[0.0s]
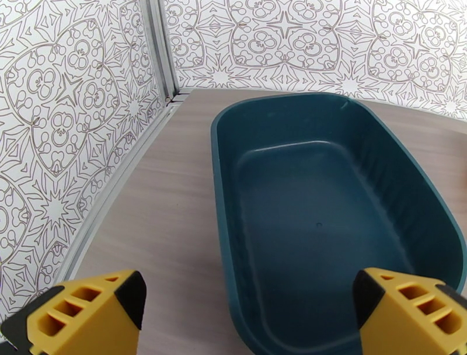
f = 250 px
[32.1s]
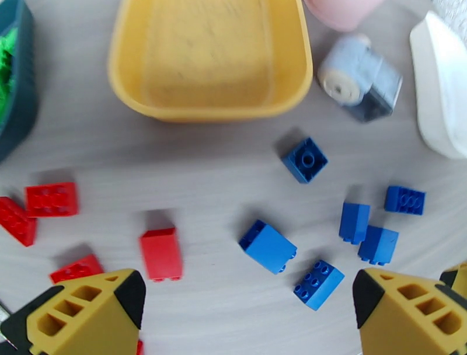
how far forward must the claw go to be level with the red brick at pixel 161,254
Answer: 8 centimeters
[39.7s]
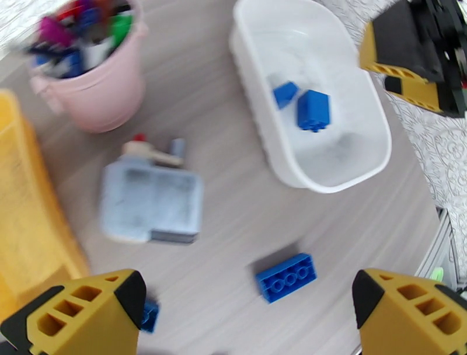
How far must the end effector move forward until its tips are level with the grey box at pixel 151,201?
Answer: 9 centimeters
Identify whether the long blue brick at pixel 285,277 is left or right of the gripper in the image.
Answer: Right
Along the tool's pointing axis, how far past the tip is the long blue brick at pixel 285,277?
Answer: 10 centimeters
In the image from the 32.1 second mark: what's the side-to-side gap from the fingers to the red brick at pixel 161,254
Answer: Left 7 centimeters
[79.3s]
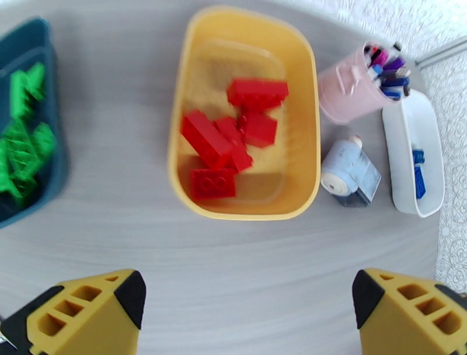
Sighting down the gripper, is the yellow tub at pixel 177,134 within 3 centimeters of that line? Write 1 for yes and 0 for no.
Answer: 0
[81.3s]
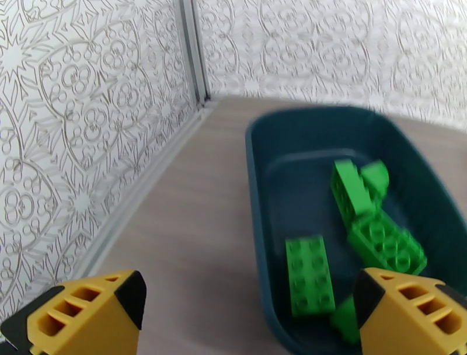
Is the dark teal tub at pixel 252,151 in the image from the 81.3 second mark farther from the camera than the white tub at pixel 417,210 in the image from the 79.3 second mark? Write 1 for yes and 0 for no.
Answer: 0
